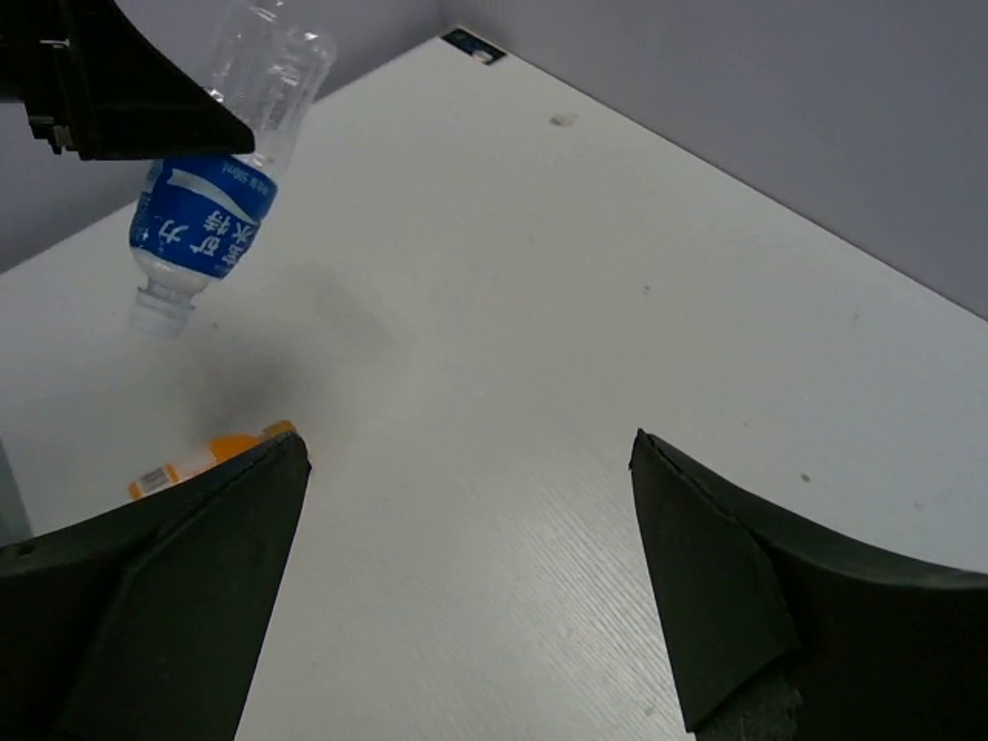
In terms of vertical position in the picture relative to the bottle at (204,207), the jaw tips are further down.
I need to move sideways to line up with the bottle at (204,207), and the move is 6.2 inches left.
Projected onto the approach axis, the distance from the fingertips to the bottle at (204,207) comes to 8.0 inches.
